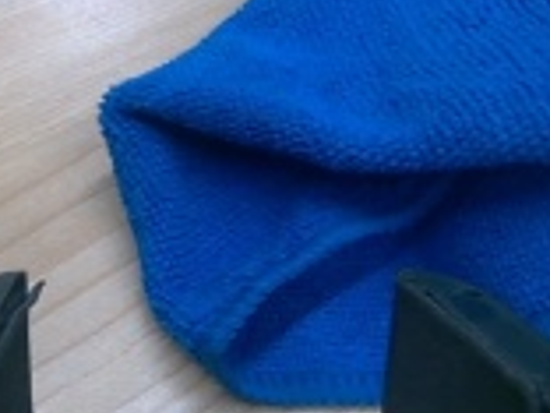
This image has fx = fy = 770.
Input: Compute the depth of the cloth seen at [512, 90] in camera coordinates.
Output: 14.7 cm
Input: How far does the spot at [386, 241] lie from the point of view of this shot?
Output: 15.4 cm
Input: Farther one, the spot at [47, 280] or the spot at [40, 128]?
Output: the spot at [40, 128]
